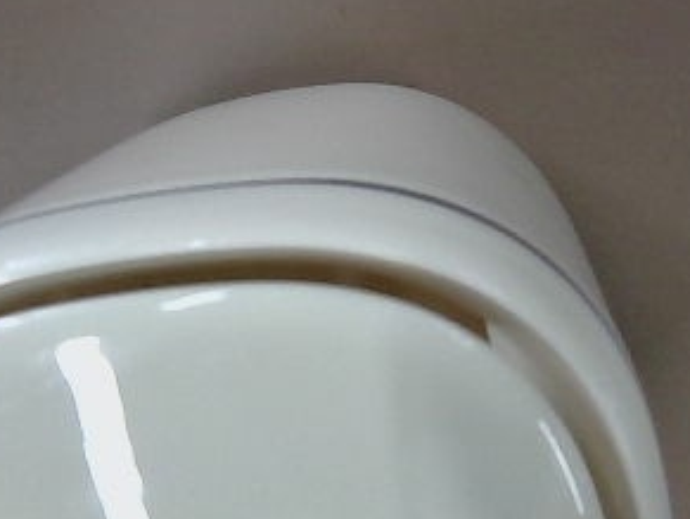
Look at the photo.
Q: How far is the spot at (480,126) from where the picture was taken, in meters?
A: 0.255 m
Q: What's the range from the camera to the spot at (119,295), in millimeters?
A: 144 mm
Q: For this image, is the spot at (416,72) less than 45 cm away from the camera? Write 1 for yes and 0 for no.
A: 1
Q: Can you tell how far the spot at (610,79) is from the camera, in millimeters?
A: 263 mm
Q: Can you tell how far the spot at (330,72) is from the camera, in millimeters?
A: 270 mm
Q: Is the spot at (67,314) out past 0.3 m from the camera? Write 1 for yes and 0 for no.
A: 0
